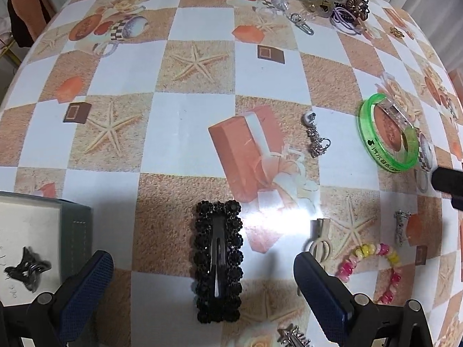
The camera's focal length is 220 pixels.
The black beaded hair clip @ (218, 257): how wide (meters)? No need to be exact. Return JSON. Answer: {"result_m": 0.03}
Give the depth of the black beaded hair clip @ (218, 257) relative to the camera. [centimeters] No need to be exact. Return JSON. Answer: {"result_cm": 13}
